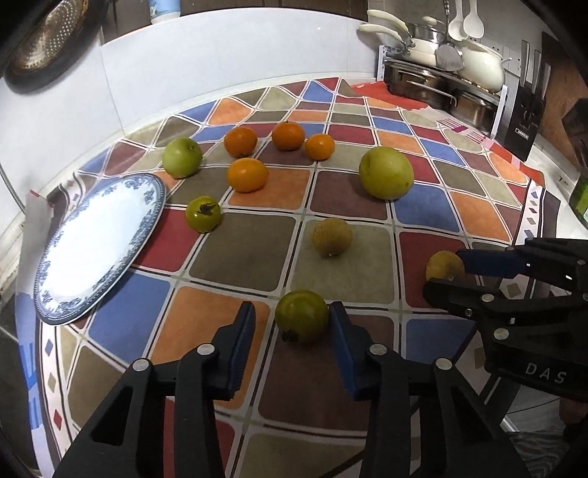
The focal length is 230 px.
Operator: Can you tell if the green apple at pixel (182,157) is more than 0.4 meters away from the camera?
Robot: no
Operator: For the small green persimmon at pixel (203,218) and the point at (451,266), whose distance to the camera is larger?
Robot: small green persimmon at pixel (203,218)
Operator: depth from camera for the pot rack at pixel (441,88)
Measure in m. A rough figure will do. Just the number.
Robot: 0.42
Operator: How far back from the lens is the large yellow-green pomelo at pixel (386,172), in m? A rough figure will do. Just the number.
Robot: 0.17
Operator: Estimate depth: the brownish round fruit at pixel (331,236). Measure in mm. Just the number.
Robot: 145
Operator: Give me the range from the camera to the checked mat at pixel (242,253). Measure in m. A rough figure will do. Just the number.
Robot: 0.16
